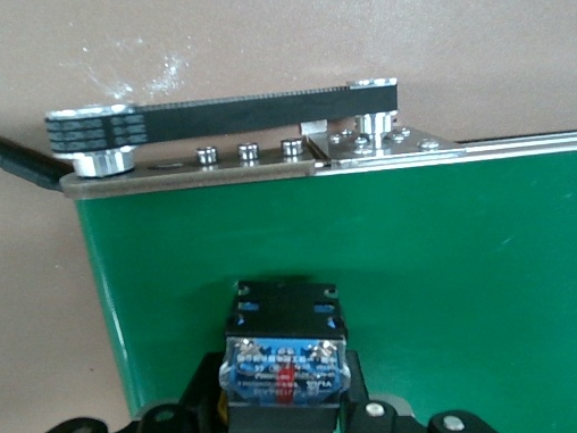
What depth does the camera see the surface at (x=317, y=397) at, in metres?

0.122 m

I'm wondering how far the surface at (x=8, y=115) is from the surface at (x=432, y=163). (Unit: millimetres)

177 mm

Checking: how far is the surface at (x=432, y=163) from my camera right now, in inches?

5.9 in

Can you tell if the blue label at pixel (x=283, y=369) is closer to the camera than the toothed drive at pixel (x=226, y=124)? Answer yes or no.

yes

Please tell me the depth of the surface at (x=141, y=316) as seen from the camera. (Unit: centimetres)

15.8 cm

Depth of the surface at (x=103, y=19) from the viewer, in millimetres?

185 mm

